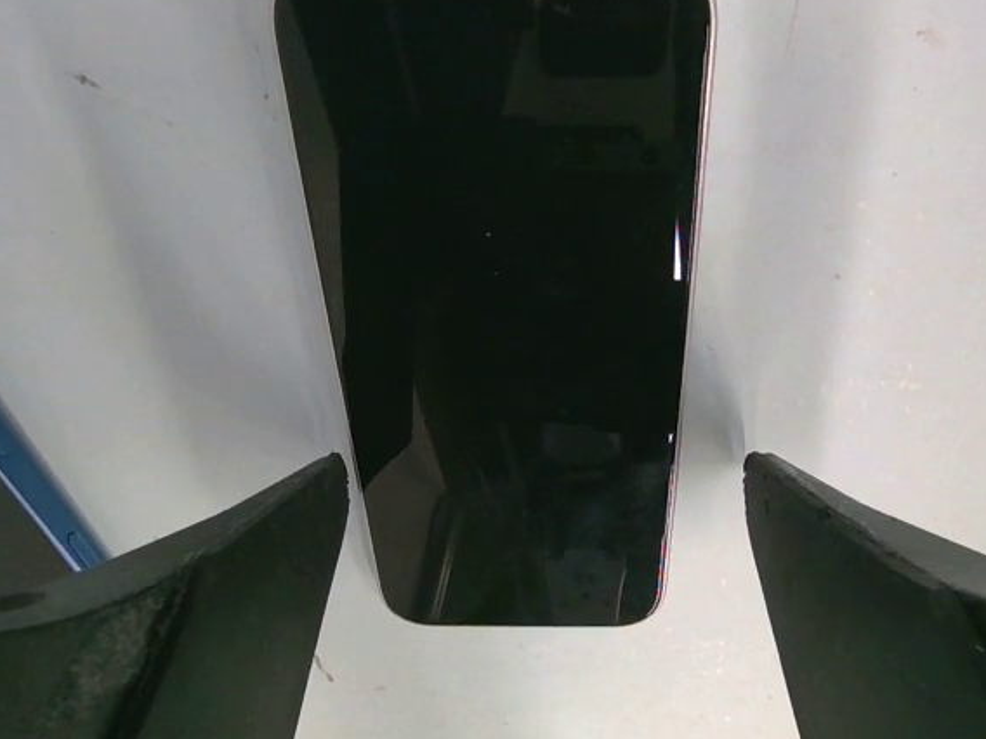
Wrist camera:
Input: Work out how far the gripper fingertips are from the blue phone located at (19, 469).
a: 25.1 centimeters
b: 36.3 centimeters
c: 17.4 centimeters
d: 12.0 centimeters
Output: d
